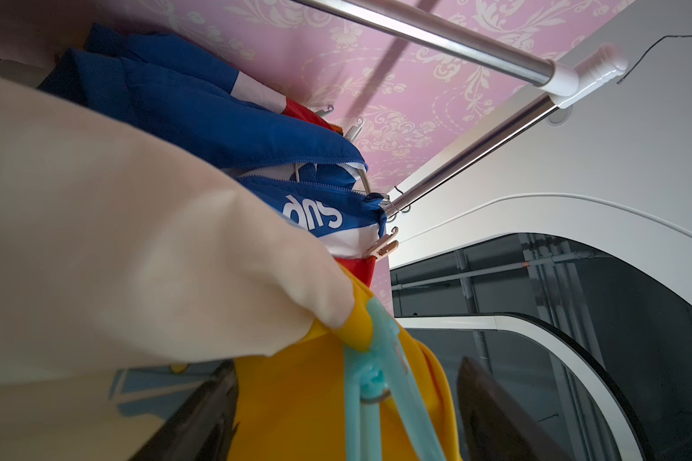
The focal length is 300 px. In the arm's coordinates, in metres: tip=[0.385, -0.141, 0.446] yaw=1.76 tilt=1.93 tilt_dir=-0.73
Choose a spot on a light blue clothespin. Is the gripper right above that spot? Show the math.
Light blue clothespin: at (380, 384)
Where the gripper would land: (349, 371)
Error right in the image ≈ 0.003 m
Error up in the image ≈ 0.004 m
Image right, in the arm's axes = (cos(yaw), sin(yaw)) = (cos(1.76), sin(1.76)) = (-0.188, 0.982)
Image up, in the arm's axes = (-sin(yaw), cos(yaw)) = (-0.982, -0.188)
Move = error right × image right + error up × image up = 0.003 × (-0.188, 0.982) + 0.004 × (-0.982, -0.188) = (-0.004, 0.002) m
Target = tip + move = (0.385, -0.141) + (-0.004, 0.002) = (0.381, -0.139) m
Length of the move = √((-0.004)² + 0.002²) = 0.004 m
Lined up (within 0.02 m)? 0.004 < 0.02, so yes
